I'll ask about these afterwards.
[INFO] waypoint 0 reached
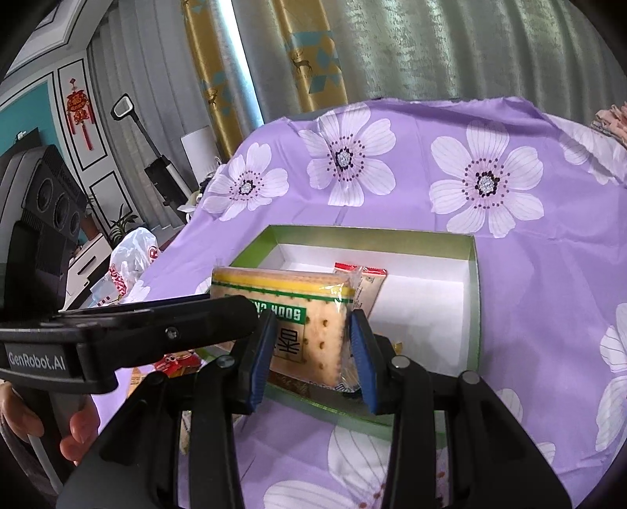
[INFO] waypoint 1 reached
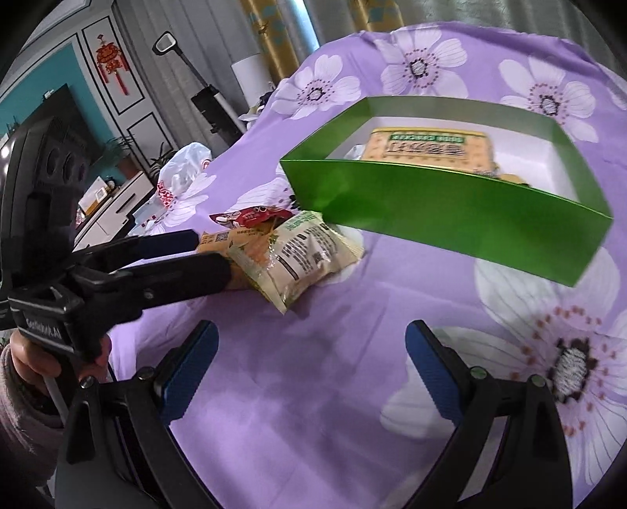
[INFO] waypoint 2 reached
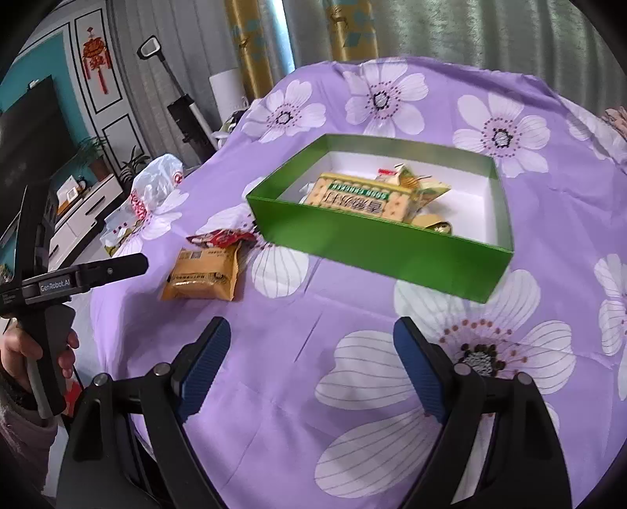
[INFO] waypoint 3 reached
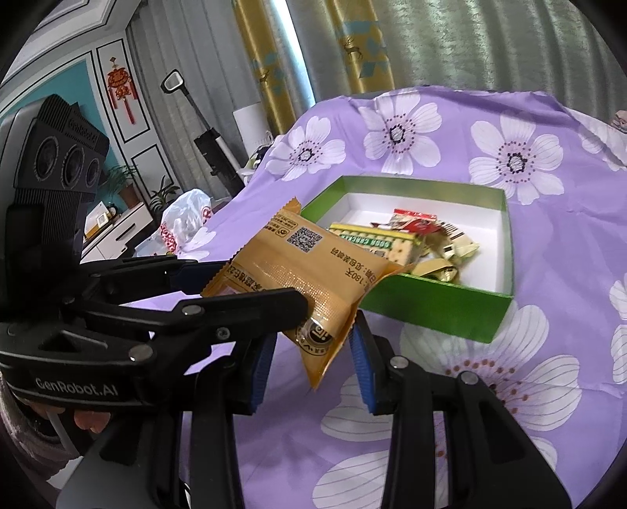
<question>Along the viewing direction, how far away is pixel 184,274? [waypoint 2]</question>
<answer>Roughly 23.6cm</answer>
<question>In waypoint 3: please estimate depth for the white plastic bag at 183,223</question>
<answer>Roughly 80.4cm</answer>
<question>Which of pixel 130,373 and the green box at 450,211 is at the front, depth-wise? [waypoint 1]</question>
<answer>The green box at 450,211</answer>
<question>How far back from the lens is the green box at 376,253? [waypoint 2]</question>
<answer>Roughly 21.7cm</answer>
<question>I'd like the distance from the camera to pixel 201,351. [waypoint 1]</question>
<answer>Roughly 8.9cm</answer>
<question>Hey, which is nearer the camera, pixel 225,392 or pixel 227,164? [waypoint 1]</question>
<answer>Pixel 225,392</answer>
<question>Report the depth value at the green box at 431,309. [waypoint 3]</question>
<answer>Roughly 19.6cm</answer>
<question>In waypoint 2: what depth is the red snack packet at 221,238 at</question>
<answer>Roughly 27.0cm</answer>
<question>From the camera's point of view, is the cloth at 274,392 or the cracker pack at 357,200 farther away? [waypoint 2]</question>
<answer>The cracker pack</answer>
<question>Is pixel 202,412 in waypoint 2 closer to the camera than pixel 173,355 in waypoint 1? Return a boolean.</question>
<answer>False</answer>
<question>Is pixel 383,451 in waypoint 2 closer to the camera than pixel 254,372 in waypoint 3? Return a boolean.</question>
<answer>False</answer>
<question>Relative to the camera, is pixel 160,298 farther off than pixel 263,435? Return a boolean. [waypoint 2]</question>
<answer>True</answer>
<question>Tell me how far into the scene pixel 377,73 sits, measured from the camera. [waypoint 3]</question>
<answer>Roughly 77.3cm</answer>
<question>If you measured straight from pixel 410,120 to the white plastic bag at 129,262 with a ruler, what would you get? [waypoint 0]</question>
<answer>Roughly 92.6cm</answer>
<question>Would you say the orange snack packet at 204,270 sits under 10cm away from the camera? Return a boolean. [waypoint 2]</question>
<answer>False</answer>
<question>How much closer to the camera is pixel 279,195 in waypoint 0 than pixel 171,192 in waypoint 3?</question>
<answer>149.9cm</answer>
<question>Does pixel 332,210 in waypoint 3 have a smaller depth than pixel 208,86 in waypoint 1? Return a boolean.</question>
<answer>True</answer>
